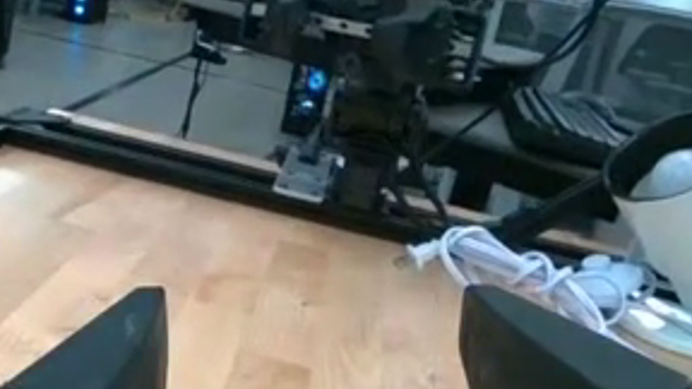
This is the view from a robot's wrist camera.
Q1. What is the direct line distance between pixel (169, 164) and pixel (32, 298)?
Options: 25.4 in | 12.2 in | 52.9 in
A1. 12.2 in

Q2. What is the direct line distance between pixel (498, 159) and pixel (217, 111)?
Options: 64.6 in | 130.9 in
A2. 130.9 in

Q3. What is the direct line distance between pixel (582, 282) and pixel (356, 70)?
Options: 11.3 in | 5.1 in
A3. 11.3 in

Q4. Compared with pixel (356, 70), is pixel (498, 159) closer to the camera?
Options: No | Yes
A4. No

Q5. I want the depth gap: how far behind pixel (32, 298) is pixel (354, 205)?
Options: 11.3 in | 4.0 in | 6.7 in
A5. 11.3 in

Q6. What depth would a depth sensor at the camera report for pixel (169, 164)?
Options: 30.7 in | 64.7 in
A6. 30.7 in

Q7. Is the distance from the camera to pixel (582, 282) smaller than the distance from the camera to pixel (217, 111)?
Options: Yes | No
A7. Yes

